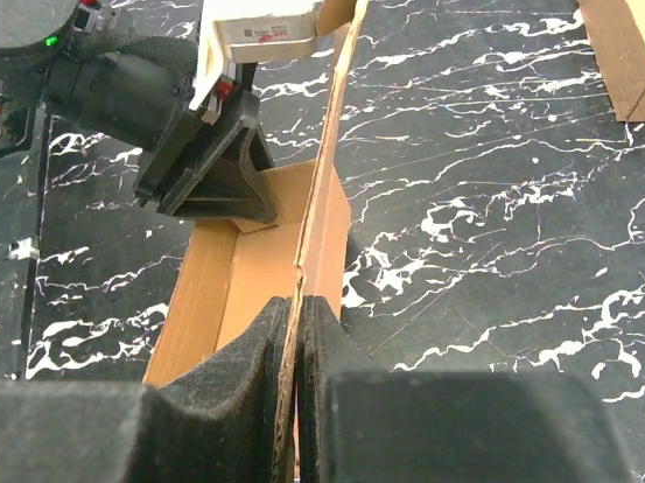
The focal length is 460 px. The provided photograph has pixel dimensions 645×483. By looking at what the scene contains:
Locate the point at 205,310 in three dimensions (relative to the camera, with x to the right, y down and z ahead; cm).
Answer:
(-7.9, 4.7, 30.9)

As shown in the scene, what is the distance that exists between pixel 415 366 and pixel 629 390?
0.413ft

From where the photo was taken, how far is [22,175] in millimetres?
436

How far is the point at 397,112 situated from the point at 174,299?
25.0 centimetres

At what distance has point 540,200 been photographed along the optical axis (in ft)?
1.128

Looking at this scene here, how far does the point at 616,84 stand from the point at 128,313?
429 millimetres

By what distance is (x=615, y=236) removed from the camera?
1.056 ft

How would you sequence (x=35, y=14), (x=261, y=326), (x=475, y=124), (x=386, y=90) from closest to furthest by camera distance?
(x=261, y=326) < (x=35, y=14) < (x=475, y=124) < (x=386, y=90)

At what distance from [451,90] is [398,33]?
9.6 centimetres

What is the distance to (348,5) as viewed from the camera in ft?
0.596

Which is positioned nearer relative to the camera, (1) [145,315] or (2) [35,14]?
(2) [35,14]

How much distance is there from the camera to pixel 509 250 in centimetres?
32.6

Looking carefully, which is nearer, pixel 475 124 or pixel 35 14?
pixel 35 14

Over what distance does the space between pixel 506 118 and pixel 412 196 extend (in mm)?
113

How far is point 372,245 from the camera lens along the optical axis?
34.3 cm

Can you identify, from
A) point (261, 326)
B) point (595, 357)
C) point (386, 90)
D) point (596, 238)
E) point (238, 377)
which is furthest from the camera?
point (386, 90)

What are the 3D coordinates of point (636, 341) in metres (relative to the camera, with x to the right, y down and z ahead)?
(0.197, 0.063, 0.284)

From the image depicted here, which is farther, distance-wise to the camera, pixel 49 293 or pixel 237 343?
pixel 49 293

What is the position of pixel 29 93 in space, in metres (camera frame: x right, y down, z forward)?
(-0.140, -0.071, 0.219)

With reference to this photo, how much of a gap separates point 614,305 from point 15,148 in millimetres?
534

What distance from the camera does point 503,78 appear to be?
41.2 cm

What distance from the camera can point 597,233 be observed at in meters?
0.324

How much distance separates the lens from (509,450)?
0.031 metres
